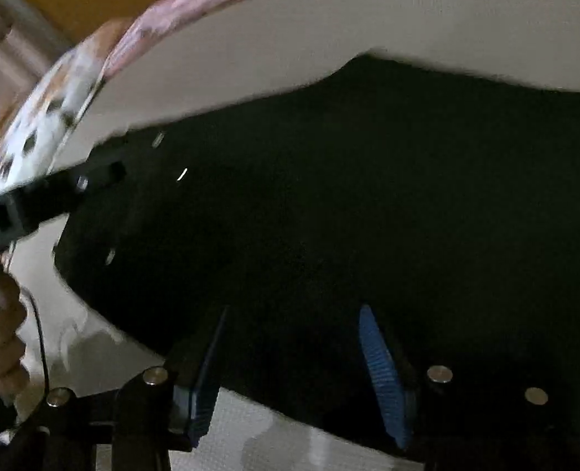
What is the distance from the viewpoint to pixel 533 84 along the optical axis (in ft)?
0.601

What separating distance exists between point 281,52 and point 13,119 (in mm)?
876

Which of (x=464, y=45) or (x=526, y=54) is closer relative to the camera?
(x=526, y=54)

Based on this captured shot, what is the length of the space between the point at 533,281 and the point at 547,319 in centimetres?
2.1

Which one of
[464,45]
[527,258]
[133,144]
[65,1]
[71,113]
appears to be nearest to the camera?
[527,258]

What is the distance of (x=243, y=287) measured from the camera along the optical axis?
7.97 inches

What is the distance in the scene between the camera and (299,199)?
0.216m

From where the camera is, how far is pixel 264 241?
0.211 metres

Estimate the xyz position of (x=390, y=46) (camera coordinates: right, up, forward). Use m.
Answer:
(0.090, 0.170, 0.263)

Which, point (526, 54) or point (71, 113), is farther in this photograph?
point (71, 113)

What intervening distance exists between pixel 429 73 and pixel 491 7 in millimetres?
139

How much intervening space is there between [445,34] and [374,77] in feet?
0.310

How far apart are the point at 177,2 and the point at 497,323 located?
655 millimetres

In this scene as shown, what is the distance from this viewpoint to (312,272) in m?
0.190

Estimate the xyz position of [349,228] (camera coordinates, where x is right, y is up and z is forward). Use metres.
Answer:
(0.034, 0.004, 0.194)

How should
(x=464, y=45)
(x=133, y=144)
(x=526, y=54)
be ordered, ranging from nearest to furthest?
(x=526, y=54) → (x=464, y=45) → (x=133, y=144)

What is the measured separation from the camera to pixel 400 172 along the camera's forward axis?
0.636ft

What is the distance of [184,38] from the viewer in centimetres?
49.8

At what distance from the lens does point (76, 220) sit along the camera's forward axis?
0.987 ft

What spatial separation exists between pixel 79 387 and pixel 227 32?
48.3 centimetres

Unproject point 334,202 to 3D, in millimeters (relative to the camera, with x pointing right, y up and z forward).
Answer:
(27, 20, 205)

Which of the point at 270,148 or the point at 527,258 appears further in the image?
the point at 270,148

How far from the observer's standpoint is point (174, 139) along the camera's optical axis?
29.0 cm
